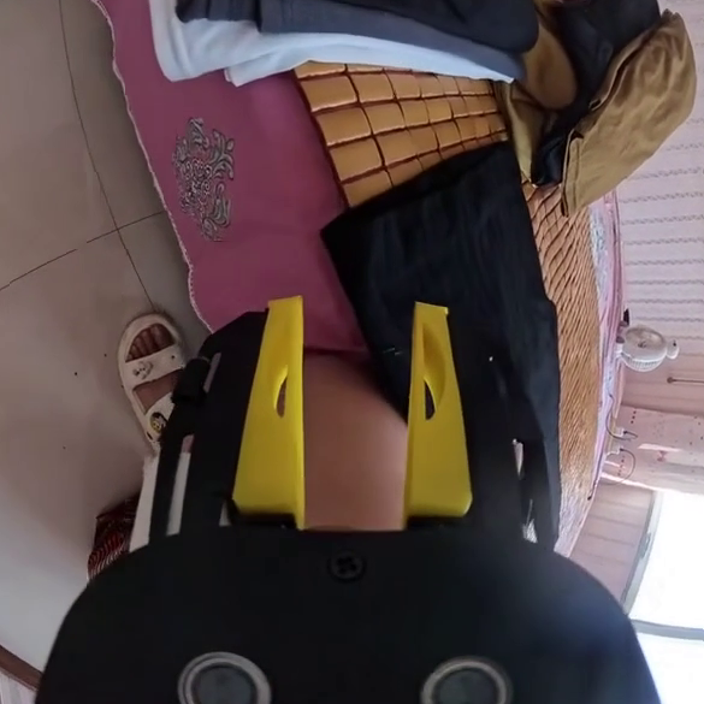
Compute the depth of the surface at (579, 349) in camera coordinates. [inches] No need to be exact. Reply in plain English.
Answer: The scene depth at the surface at (579, 349) is 27 inches.
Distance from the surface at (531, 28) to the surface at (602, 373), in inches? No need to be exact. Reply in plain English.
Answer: Straight-line distance, the surface at (602, 373) to the surface at (531, 28): 45 inches.
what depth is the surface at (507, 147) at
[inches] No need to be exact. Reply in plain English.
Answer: From the lens, the surface at (507, 147) is about 13 inches away.
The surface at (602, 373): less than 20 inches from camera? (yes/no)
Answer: No
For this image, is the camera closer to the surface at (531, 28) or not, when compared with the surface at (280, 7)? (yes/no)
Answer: No
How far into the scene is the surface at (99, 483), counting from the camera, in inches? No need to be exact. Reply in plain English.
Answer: The camera sees the surface at (99, 483) at a depth of 21 inches.
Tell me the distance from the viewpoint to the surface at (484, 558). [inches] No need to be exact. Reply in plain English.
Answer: The distance between the lens and the surface at (484, 558) is 2 inches.
